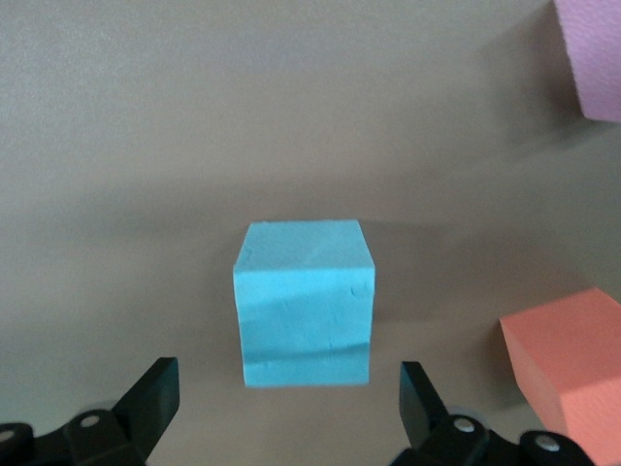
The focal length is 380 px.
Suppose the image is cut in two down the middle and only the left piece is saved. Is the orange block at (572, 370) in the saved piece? no
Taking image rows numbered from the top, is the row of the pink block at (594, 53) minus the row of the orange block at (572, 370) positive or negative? negative
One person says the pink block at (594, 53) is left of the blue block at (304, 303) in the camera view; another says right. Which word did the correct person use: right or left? right
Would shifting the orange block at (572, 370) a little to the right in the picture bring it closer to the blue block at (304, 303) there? no
